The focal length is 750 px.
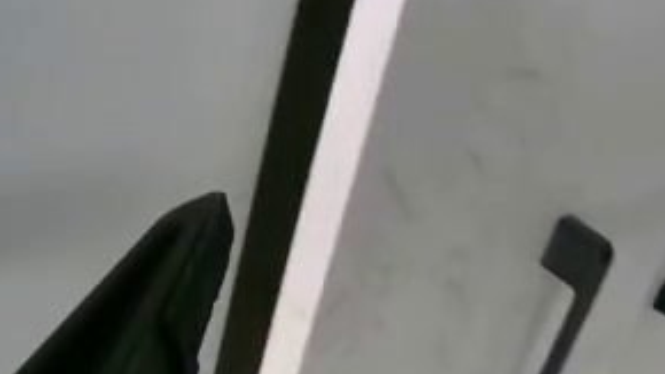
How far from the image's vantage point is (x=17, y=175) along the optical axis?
0.192m

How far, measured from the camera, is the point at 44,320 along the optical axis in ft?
0.696

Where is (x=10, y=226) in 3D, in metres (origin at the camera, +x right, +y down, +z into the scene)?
(-0.076, 0.010, 0.197)

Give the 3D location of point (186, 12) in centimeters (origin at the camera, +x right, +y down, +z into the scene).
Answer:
(-3.4, -4.1, 19.6)

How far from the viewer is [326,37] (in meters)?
0.219

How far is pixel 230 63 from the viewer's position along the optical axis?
0.208 meters

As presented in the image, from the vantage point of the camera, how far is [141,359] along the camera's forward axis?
96 mm

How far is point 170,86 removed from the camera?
20.2 cm

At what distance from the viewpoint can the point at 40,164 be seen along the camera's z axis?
0.194 metres

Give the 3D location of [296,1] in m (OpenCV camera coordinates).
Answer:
(-0.008, -0.048, 0.210)

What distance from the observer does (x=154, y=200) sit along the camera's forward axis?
0.699ft

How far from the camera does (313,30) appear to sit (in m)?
0.216

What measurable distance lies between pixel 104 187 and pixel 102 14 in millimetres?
43
